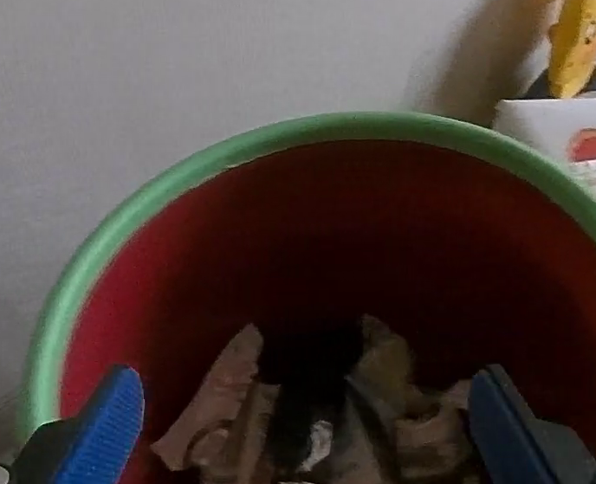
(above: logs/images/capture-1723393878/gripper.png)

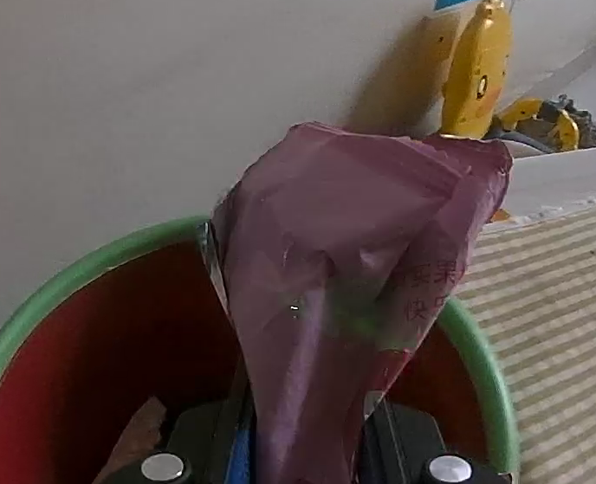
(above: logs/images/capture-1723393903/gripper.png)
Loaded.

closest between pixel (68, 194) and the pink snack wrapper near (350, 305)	pink snack wrapper near (350, 305)
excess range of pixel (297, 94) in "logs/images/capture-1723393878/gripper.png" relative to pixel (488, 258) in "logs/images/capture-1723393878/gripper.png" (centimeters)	23
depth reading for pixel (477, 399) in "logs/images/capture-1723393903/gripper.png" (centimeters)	22
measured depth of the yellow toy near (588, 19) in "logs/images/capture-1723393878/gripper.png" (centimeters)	55
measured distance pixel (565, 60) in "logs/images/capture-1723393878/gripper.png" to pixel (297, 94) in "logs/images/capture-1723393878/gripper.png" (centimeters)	37
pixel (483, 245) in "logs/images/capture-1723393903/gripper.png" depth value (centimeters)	31
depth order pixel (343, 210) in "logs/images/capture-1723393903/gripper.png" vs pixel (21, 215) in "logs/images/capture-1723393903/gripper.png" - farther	pixel (21, 215) in "logs/images/capture-1723393903/gripper.png"
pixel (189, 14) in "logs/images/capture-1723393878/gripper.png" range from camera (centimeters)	35
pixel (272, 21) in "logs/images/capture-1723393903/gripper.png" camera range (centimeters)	46
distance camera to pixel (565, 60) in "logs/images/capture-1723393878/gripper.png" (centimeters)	59
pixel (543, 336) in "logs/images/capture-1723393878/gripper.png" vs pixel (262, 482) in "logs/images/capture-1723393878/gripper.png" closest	pixel (543, 336) in "logs/images/capture-1723393878/gripper.png"
